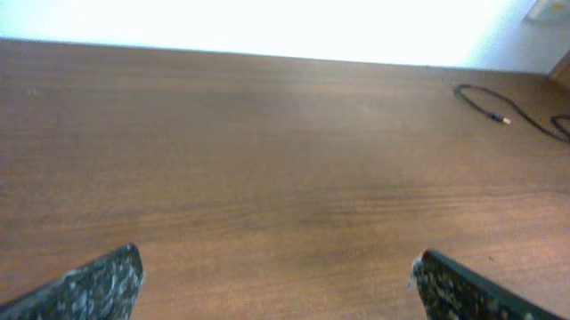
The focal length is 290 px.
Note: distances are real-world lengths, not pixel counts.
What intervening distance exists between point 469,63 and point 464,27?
0.411 feet

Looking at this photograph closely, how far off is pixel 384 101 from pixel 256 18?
0.31 metres

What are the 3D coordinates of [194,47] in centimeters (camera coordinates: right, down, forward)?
(-18.6, -23.2, 58.9)

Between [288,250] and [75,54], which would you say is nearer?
[288,250]

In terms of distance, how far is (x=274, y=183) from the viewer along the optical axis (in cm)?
37.8

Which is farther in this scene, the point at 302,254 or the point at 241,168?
the point at 241,168

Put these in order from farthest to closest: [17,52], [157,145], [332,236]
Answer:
1. [17,52]
2. [157,145]
3. [332,236]

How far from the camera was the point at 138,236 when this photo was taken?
29.6cm

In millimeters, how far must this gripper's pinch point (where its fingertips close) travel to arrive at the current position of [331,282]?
228

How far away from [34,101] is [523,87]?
1.06 m

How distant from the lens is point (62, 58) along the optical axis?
0.49 metres

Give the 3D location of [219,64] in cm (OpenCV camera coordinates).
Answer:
(-13.0, -18.9, 56.7)

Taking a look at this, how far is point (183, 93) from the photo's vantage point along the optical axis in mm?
481

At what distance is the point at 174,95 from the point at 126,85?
7.8cm

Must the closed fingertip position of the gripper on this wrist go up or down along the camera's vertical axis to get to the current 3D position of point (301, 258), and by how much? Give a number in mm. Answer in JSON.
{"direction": "down", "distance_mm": 72}

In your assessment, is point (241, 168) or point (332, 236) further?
point (241, 168)

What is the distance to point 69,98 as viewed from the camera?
42.4 centimetres

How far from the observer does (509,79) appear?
78.7 cm

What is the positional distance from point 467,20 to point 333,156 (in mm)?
542

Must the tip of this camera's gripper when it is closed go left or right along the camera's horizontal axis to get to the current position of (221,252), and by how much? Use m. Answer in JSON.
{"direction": "left", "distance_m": 0.066}

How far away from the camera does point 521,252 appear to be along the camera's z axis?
36.8cm

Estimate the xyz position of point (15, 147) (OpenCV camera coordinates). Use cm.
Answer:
(-32.7, -1.6, 34.7)

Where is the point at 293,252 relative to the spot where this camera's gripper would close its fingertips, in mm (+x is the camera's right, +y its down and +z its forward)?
(9, 67, 218)

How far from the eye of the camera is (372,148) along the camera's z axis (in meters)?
0.47

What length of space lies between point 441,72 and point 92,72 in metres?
0.77

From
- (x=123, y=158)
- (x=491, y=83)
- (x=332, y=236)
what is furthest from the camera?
(x=491, y=83)

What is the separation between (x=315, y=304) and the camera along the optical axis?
0.28 m
